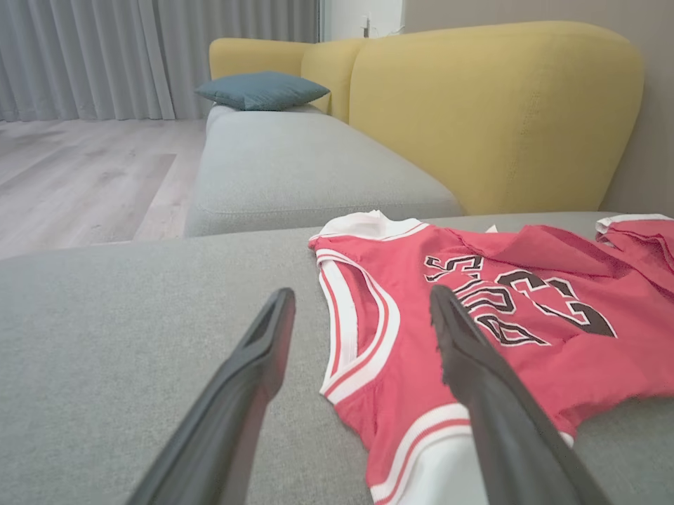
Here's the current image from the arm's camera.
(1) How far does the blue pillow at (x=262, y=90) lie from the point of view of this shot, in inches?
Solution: ~62.6 inches
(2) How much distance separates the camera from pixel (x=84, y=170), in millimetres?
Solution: ~1883 millimetres
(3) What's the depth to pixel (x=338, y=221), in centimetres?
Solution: ~43.4 centimetres
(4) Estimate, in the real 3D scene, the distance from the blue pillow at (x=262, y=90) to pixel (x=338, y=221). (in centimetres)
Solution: ~139.0 centimetres
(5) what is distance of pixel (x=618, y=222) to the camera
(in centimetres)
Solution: ~40.1 centimetres
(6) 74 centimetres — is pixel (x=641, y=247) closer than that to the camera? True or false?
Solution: true
